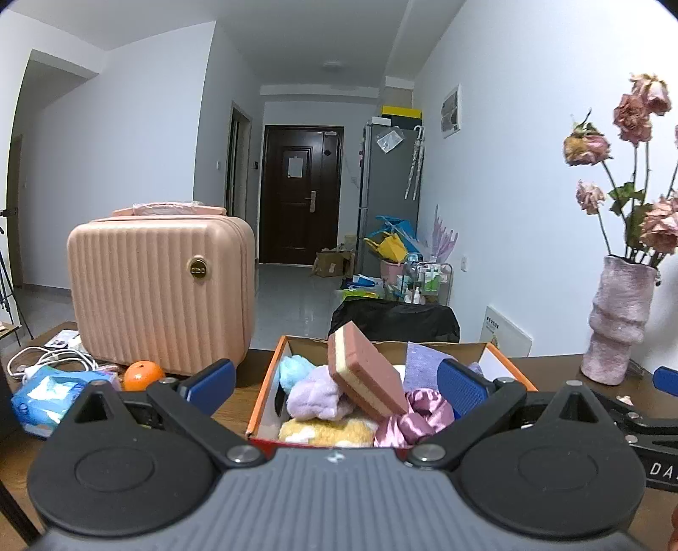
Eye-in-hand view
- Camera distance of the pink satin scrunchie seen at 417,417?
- Around 0.263 meters.
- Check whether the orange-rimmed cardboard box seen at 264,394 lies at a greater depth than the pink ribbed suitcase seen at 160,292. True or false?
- False.
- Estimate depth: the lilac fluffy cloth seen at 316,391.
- Around 0.285 meters.
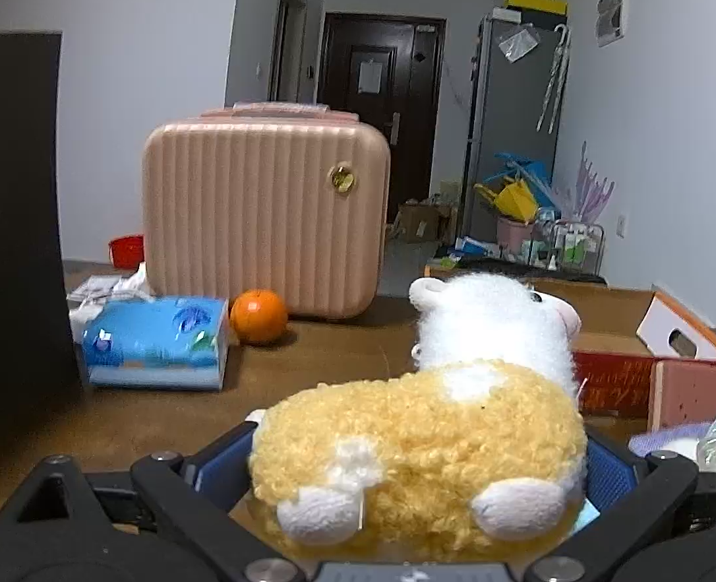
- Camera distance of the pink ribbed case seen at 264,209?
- Around 0.554 meters.
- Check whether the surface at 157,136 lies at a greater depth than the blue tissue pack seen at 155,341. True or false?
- True.
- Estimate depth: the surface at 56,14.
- Around 2.434 meters.
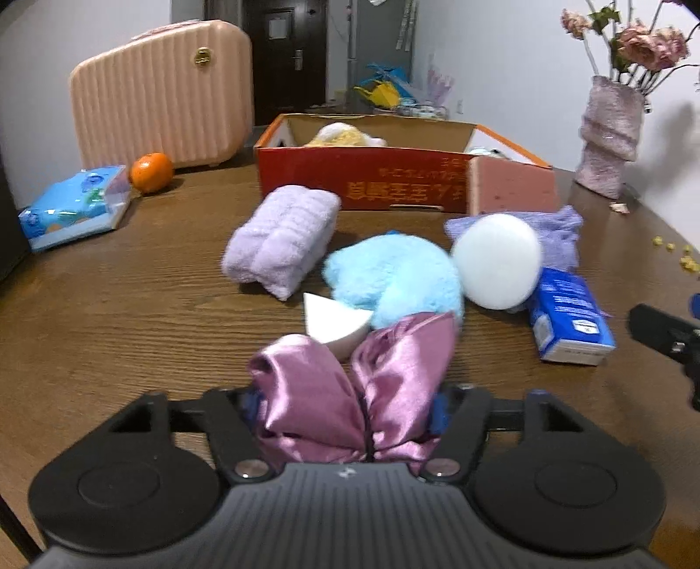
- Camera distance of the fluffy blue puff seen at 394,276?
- Around 0.191 meters.
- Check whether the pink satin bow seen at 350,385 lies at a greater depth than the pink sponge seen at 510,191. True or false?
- False.
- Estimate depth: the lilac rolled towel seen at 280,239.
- Around 0.204 meters.
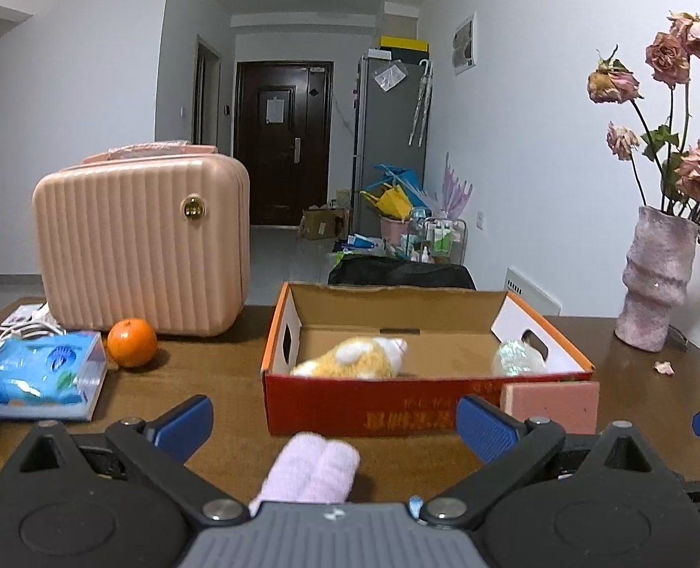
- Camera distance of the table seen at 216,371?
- Around 0.412 meters.
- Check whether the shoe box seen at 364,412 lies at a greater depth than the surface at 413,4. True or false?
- False.
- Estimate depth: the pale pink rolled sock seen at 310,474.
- Around 0.225 meters.
